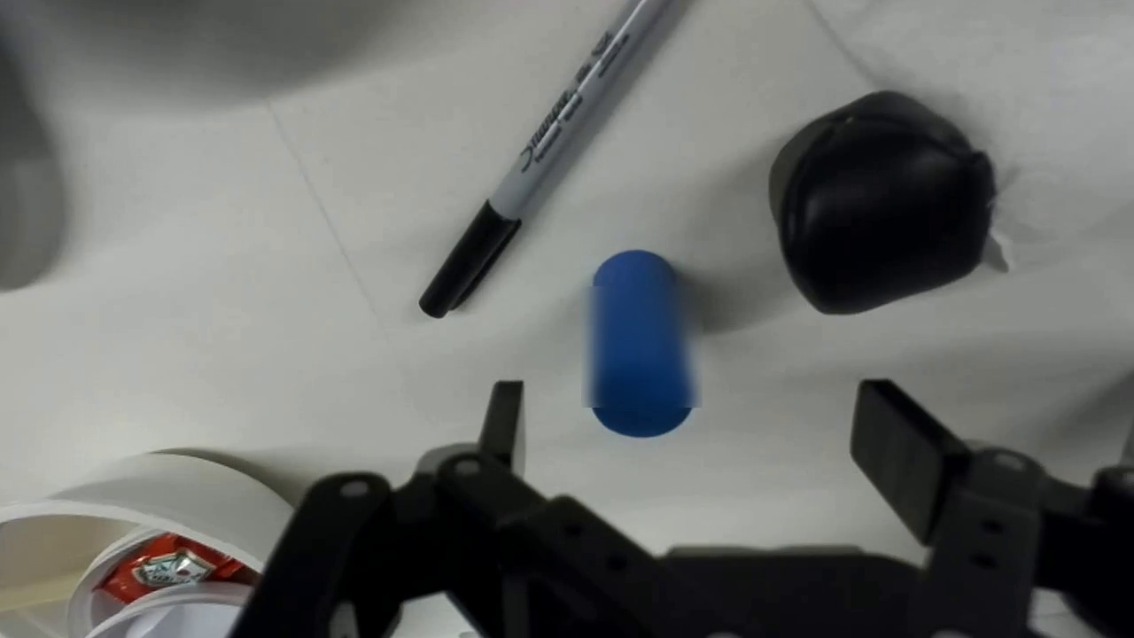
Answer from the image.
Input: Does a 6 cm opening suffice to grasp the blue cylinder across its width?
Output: yes
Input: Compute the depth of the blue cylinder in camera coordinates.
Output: The blue cylinder sits about 17.2 cm away.
